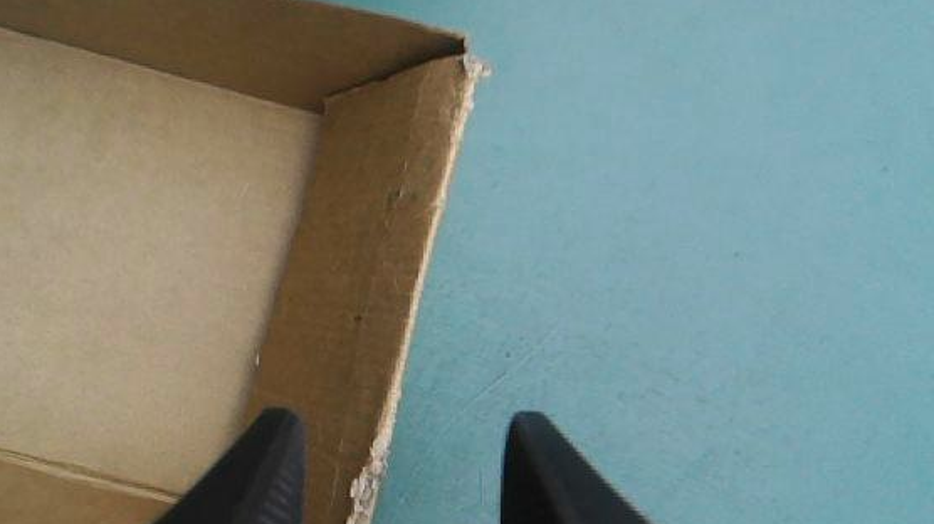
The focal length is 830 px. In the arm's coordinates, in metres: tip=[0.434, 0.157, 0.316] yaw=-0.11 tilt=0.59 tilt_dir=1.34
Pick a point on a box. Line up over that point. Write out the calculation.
Box: at (155, 177)
Where the gripper would land: (349, 451)
Error right in the picture ≈ -0.083 m
Error up in the picture ≈ 0.108 m
Picture right, in the arm's axes = (cos(yaw), sin(yaw)) = (cos(-0.11), sin(-0.11)) = (0.994, -0.110)
Picture up, in the arm's axes = (-sin(yaw), cos(yaw)) = (0.110, 0.994)
Move = error right × picture right + error up × picture up = -0.083 × (0.994, -0.110) + 0.108 × (0.110, 0.994) = (-0.071, 0.116) m
New position = tip + move = (0.434, 0.157) + (-0.071, 0.116) = (0.363, 0.273) m
Length of the move = √((-0.071)² + 0.116²) = 0.136 m
Lined up to begin with (within 0.02 m)? 0.136 ≥ 0.02, so no
